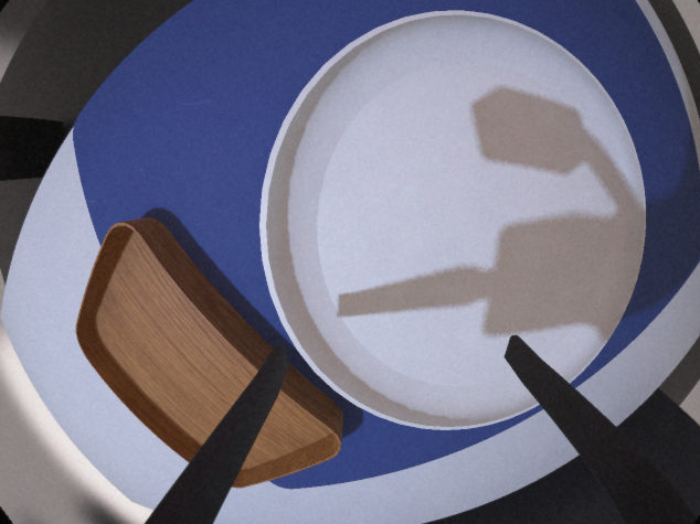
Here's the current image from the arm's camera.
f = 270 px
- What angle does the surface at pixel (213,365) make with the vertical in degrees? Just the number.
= 90
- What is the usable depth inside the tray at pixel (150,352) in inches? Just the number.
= 0.9
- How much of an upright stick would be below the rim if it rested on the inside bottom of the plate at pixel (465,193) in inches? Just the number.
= 0.7
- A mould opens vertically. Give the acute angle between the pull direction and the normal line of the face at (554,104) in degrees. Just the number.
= 0
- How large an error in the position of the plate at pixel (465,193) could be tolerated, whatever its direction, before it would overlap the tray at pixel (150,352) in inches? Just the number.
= 0.9
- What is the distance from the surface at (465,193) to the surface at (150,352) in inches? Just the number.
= 9.2
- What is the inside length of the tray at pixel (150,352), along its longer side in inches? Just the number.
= 7.6
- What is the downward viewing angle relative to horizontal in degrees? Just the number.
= 76
